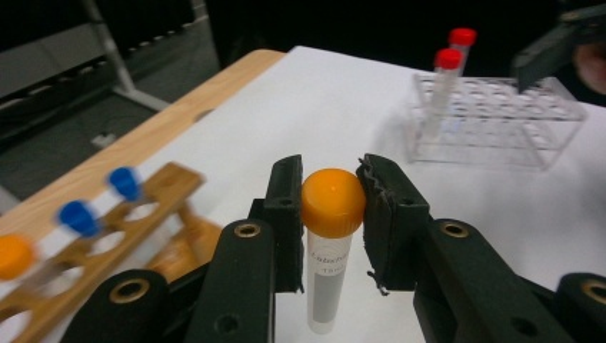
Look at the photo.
**nearer the camera? point (43, 310) or the orange-capped test tube at (330, 202)**
The orange-capped test tube at (330, 202)

**How far away does point (230, 30) sit from the point where this was shot? Roughly is fine.**
142 centimeters

**Is the distance from the camera to point (472, 237) smaller than the distance from the camera to point (490, 232)? Answer yes or no.**
Yes

**How distant is the orange-capped test tube at (330, 202) from point (472, 237)? Roughly is fine.**
4 centimeters

